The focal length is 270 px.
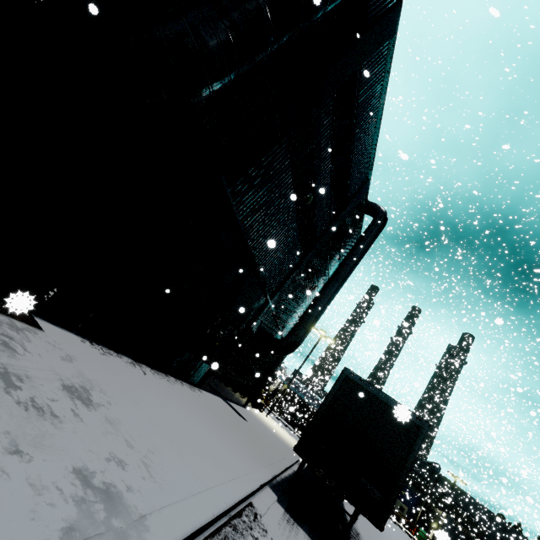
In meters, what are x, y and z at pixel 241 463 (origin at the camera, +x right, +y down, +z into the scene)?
(-0.69, 4.73, 6.60)

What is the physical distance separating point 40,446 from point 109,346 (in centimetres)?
486

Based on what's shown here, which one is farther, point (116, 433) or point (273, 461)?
point (273, 461)

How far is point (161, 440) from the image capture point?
173 inches

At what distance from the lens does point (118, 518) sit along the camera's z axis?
7.85ft

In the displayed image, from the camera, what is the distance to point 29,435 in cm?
244

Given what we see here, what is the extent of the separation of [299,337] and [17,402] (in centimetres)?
1313

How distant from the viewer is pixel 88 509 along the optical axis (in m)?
2.24

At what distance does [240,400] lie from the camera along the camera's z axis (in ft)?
57.3

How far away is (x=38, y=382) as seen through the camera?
3.25m

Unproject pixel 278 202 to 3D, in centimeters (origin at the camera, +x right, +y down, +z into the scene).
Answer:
(30, -252, 1002)

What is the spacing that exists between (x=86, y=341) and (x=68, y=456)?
3.92 m

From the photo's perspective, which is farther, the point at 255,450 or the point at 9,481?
the point at 255,450

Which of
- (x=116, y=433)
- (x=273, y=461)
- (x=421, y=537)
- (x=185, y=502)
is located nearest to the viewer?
(x=185, y=502)

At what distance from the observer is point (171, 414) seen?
5871 mm

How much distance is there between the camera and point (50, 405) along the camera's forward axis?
303 centimetres

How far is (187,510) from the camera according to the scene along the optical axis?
318 centimetres

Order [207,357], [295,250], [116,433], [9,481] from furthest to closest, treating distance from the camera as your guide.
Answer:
1. [295,250]
2. [207,357]
3. [116,433]
4. [9,481]

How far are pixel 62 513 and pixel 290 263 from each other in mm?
12013

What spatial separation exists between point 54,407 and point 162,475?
1.59 m

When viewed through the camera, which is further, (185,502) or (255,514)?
(255,514)

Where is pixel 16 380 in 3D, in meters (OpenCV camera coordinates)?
(-2.80, 1.22, 2.99)

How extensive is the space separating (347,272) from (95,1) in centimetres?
1521
